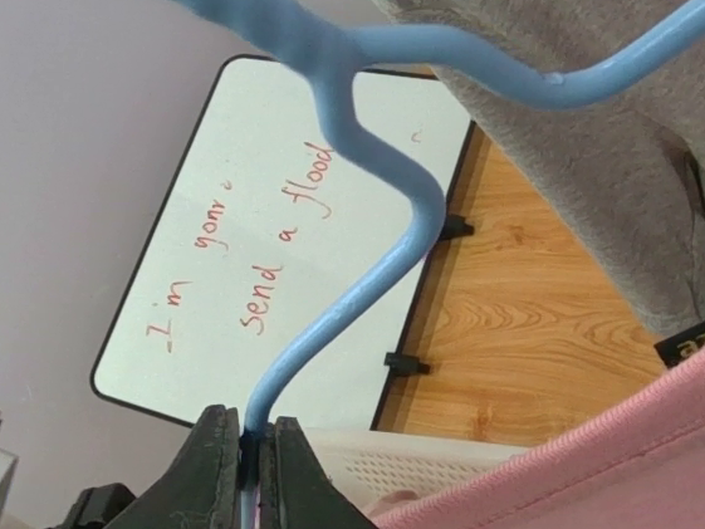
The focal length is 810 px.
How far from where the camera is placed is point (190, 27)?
3.125 ft

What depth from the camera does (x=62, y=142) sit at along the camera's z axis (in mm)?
855

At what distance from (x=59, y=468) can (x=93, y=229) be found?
265 mm

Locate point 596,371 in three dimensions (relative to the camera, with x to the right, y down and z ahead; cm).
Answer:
(17.7, 8.0, 61.5)

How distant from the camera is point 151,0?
0.92 metres

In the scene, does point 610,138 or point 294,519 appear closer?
point 294,519

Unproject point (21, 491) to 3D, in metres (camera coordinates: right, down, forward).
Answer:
(-0.353, 0.242, 0.815)

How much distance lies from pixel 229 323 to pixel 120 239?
191mm

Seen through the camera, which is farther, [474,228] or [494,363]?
[474,228]

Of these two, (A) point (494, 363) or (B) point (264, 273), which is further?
(B) point (264, 273)

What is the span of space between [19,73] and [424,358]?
509 millimetres

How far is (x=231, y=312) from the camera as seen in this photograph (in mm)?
797

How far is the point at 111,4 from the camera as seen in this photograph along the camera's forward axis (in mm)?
894

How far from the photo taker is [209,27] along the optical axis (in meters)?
0.97

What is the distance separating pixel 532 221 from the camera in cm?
74.2

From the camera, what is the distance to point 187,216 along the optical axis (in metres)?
0.85

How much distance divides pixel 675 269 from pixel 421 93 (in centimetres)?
42.3
